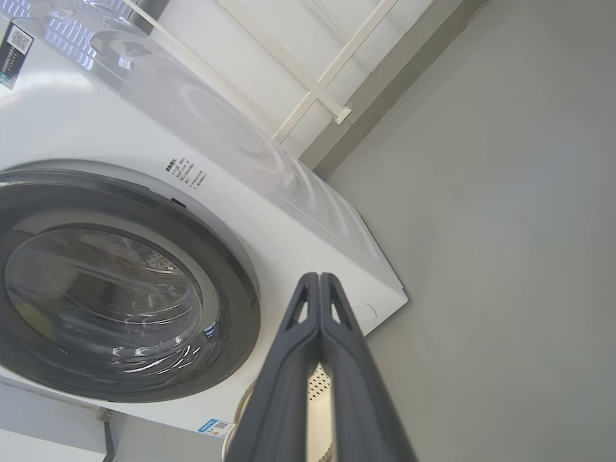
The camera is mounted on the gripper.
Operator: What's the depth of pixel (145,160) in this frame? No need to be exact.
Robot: Measured from the camera, pixel (145,160) is 0.37 m away.
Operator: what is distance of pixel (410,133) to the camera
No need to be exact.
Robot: The photo places pixel (410,133) at a depth of 0.90 m.
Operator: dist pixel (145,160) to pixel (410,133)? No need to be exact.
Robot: Measured in 3D, the distance from pixel (145,160) to pixel (410,133) is 0.75 m.
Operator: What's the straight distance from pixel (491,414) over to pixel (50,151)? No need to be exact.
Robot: The real-world distance between pixel (491,414) and pixel (50,151) is approximately 0.61 m.
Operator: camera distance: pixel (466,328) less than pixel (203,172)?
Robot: No
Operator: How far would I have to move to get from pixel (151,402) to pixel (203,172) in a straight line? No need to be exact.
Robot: The real-world distance between pixel (151,402) and pixel (203,172) is approximately 0.45 m.
